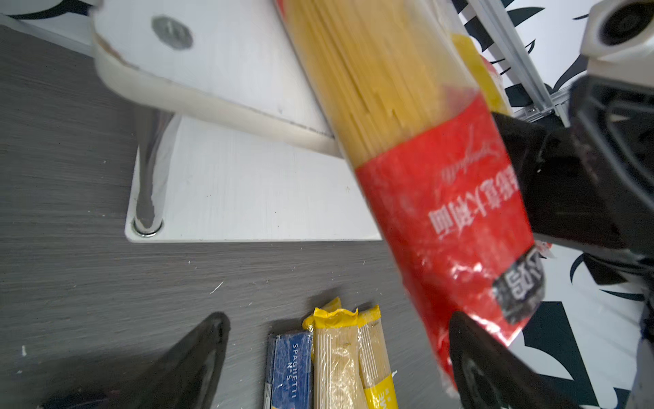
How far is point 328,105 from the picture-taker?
0.104 meters

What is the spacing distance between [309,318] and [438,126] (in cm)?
42.3

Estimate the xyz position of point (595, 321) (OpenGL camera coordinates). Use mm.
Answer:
(608, -272, -529)

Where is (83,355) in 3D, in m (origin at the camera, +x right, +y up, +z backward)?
(-0.289, -0.171, -0.264)

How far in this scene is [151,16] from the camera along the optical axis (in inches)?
3.00

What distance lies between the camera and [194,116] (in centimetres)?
8.7

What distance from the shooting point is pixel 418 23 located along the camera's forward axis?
99 millimetres

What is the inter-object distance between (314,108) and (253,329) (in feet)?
1.259

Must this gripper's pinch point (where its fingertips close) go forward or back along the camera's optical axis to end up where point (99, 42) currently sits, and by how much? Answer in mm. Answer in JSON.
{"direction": "back", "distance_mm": 30}

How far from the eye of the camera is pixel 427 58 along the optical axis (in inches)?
3.81

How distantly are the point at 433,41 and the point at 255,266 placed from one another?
16.08 inches

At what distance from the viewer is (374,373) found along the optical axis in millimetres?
476

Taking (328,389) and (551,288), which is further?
(551,288)

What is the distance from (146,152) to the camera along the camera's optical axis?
12.2 cm

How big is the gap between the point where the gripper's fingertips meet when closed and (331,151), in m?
0.079

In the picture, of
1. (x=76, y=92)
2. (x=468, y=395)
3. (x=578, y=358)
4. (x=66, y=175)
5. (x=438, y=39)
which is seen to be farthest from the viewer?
(x=578, y=358)

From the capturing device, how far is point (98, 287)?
286mm

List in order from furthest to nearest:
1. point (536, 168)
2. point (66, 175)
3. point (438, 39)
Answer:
1. point (66, 175)
2. point (536, 168)
3. point (438, 39)

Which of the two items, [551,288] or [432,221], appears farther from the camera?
[551,288]

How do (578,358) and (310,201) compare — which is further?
(578,358)

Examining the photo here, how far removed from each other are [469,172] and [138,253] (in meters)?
0.408

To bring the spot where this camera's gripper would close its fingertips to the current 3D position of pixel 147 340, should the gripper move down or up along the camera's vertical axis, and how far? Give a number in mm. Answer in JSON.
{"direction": "down", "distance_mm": 126}

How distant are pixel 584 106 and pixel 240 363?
449mm

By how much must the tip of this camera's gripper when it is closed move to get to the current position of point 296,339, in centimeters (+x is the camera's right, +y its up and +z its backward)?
(-6.2, -17.2, -28.5)

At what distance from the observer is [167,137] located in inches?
4.70

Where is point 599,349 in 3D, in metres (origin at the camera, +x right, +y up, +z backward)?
(0.607, -0.329, -0.521)

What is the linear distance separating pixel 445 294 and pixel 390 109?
7.4 centimetres
